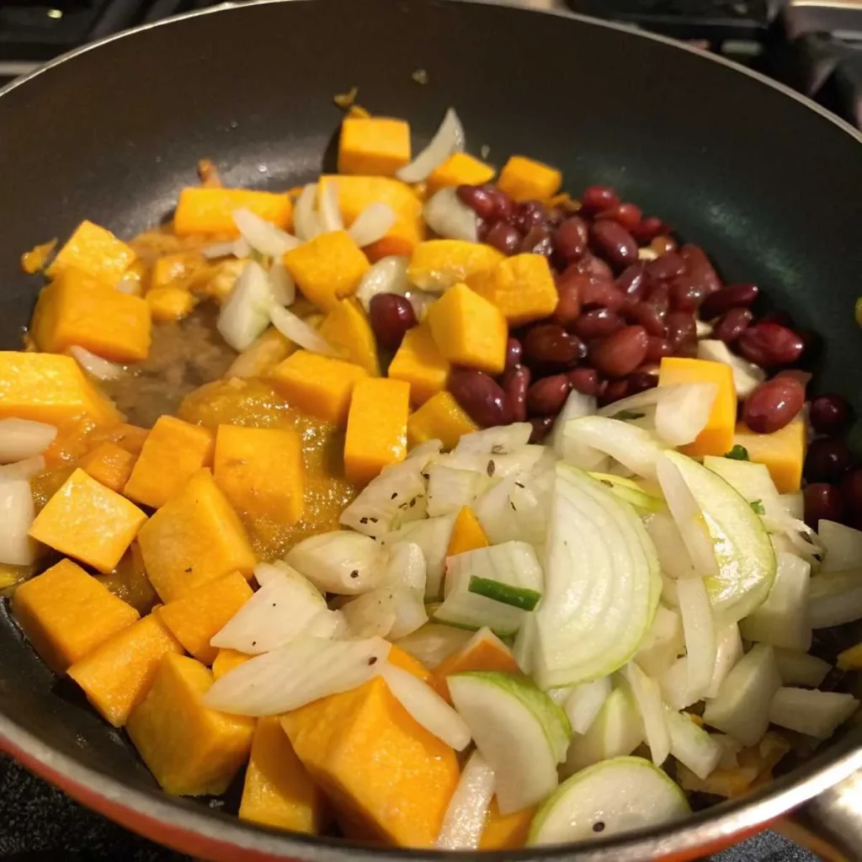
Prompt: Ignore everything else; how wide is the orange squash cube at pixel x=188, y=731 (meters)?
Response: 0.024

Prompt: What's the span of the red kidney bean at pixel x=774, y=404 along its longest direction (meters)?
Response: 0.016

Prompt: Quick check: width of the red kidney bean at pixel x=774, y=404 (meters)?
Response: 0.011

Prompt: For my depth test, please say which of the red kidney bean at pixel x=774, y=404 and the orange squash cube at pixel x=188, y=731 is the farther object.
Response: red kidney bean

